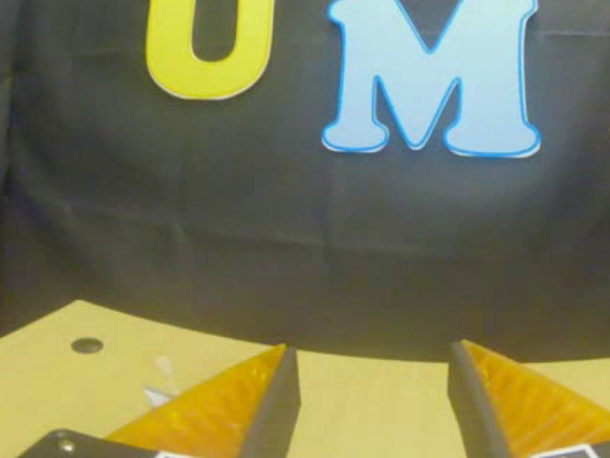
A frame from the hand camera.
pixel (x=236, y=27) observed depth (cm) ... 79.1
camera-to-pixel (x=605, y=423) distance (cm) ... 8.7
camera depth of pixel (x=71, y=201) (cm) ... 96.0
proximity winner pixel (x=282, y=141) vs pixel (x=212, y=455) ... pixel (x=212, y=455)
